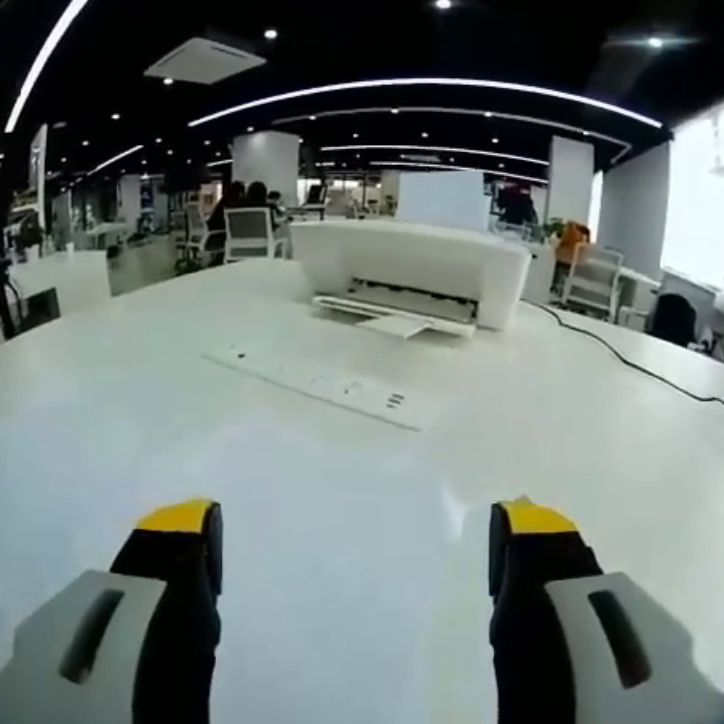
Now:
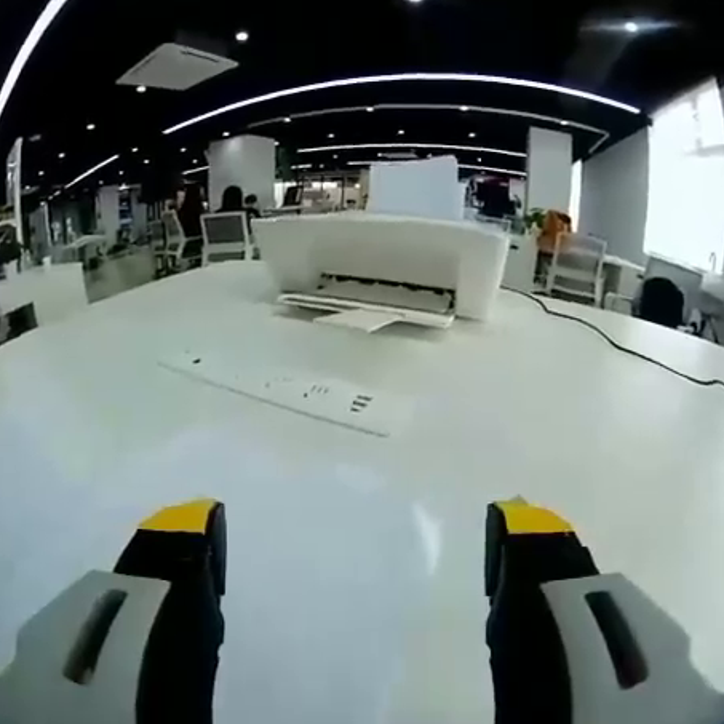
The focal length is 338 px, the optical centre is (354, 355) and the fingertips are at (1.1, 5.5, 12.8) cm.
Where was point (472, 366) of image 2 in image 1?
[493, 374]
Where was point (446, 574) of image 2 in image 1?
[464, 565]
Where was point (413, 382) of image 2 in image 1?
[441, 385]
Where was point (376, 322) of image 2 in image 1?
[409, 329]
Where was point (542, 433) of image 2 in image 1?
[554, 439]
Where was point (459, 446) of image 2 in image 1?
[481, 445]
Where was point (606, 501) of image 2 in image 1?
[608, 503]
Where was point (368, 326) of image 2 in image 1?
[403, 333]
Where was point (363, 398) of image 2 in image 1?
[397, 397]
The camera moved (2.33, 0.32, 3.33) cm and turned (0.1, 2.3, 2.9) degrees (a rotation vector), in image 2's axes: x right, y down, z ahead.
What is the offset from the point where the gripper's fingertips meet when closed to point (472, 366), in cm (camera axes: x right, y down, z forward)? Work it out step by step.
Match in image 1: (493, 374)
Lens distortion: small
With the camera's turn undone = (493, 374) rotated by (-0.1, -2.3, -2.9) degrees = (478, 368)
Parallax in x = 478 - 472 = 6 px, too small to triangulate
Depth by eye ≈ 36.3 cm
Right of the camera ≈ 13.3 cm
Down from the camera ≈ 1.3 cm
Offset = (right, down, depth) - fingertips = (13.3, 1.3, 36.3) - (1.1, 5.5, 12.8) = (12.2, -4.2, 23.5) cm
Between the fingers? no
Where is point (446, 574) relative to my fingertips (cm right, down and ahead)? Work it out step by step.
Match in image 1: (464, 565)
Lens distortion: too large to triangulate
Depth by eye ≈ 14.6 cm
Right of the camera ≈ 4.9 cm
Down from the camera ≈ 11.6 cm
Offset = (right, down, depth) - fingertips = (4.9, 11.6, 14.6) - (1.1, 5.5, 12.8) = (3.8, 6.1, 1.8) cm
Between the fingers? no
